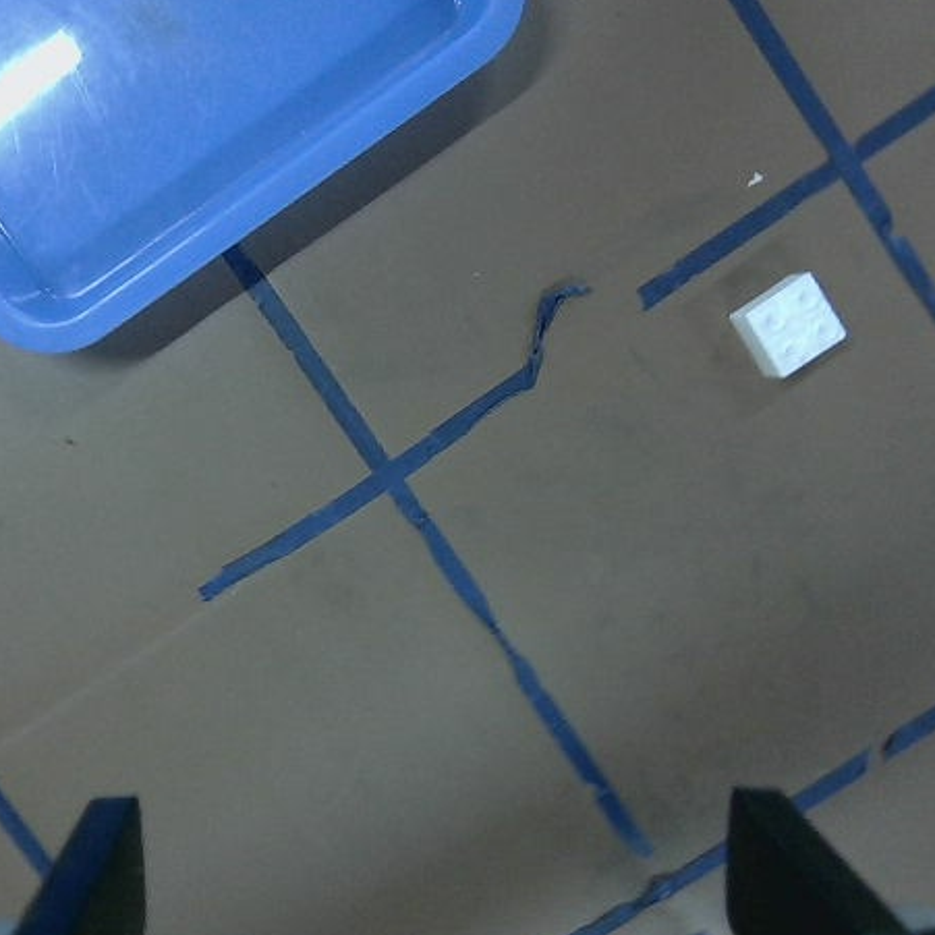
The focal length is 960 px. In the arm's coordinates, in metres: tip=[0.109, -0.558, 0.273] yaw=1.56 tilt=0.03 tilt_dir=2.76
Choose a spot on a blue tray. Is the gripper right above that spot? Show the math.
Blue tray: pixel (79, 131)
Going straight down, the gripper lands at: (382, 556)
Gap right in the image: about -0.128 m
Gap up in the image: about 0.188 m
Image right, in the arm's axes = (cos(yaw), sin(yaw)) = (cos(1.56), sin(1.56)) = (0.011, 1.000)
Image up, in the arm's axes = (-sin(yaw), cos(yaw)) = (-1.000, 0.011)
Move = gap right * image right + gap up * image up = -0.128 * (0.011, 1.000) + 0.188 * (-1.000, 0.011) = (-0.189, -0.126) m
Goal = tip + move = (0.109, -0.558) + (-0.189, -0.126) = (-0.080, -0.684) m
Length of the move = sqrt((-0.189)^2 + (-0.126)^2) = 0.227 m
Lined up (within 0.02 m)? 0.227 >= 0.02, so no
